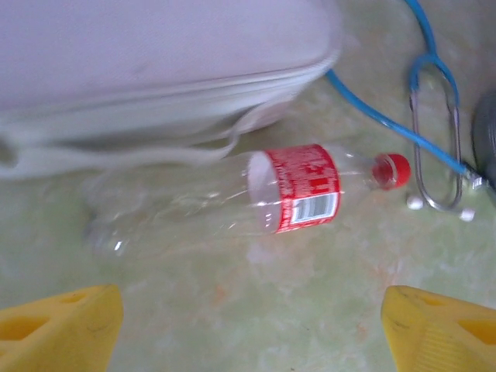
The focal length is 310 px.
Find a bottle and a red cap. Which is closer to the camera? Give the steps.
Bottle: at (150, 212), depth ≈ 18.4 cm
Red cap: at (391, 172), depth ≈ 24.1 cm
Comparison: 18.4 < 24.1
Answer: bottle
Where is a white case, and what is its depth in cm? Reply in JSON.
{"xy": [128, 74], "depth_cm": 15.6}
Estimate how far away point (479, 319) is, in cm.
6.7
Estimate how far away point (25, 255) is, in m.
0.201
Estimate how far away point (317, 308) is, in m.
0.243
